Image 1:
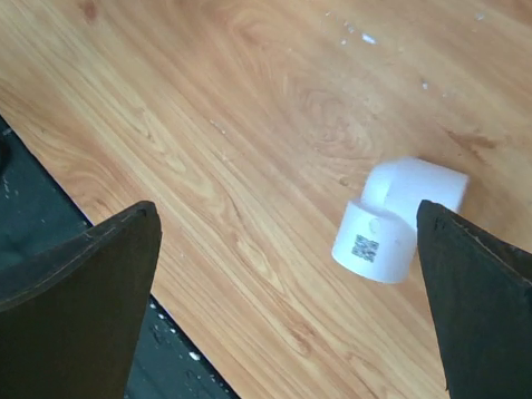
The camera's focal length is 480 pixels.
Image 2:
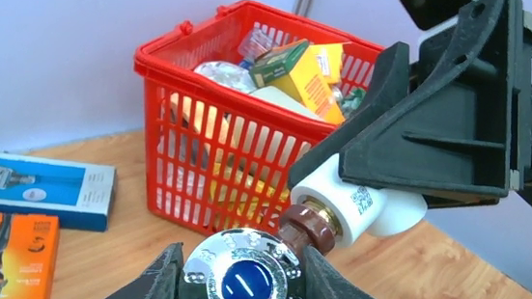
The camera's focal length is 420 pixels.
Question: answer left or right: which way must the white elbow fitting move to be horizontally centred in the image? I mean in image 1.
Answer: left

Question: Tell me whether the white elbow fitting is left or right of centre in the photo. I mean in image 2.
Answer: right

